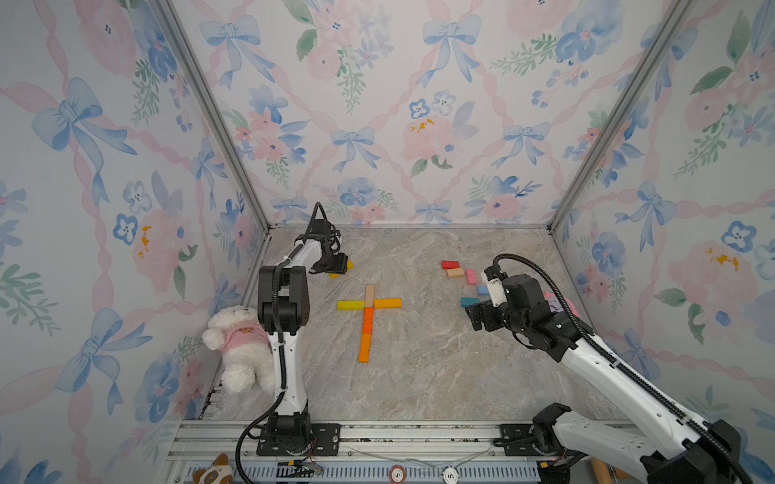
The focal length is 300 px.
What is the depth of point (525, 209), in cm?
120.0
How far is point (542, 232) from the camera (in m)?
1.218
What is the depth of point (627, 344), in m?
0.876
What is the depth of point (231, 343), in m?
0.811
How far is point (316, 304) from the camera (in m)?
1.001
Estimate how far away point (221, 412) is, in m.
0.798
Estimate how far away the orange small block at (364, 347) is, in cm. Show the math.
True span ≈ 8.9 cm
Edge pixels: (364, 332), (364, 362)
Apparent span = 362 − 332 = 30 px
Depth = focal length × true span ÷ apparent span = 300 × 8.9 ÷ 30 = 89.0 cm
